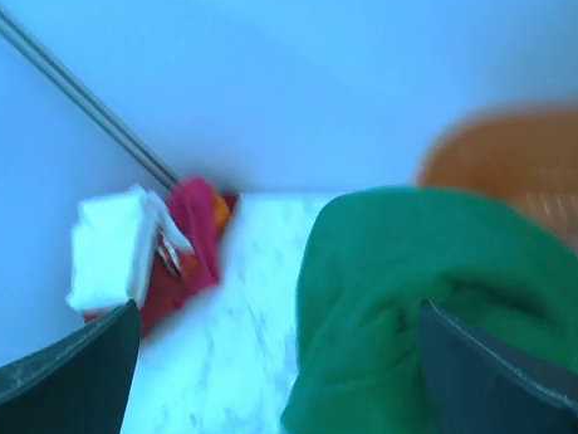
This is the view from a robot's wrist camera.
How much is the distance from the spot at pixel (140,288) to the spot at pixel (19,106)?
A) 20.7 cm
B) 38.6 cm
B) 38.6 cm
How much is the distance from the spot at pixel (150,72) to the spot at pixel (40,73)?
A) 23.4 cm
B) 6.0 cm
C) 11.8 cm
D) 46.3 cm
A) 23.4 cm
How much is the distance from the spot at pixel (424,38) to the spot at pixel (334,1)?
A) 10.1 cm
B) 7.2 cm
A) 10.1 cm
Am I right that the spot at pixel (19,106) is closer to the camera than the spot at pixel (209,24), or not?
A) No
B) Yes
A) No
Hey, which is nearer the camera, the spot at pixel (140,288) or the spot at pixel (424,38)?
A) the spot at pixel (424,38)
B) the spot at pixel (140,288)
A) the spot at pixel (424,38)
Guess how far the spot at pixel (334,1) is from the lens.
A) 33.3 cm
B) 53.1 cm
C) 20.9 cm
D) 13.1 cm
B) 53.1 cm
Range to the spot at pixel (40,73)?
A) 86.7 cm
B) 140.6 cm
A) 86.7 cm
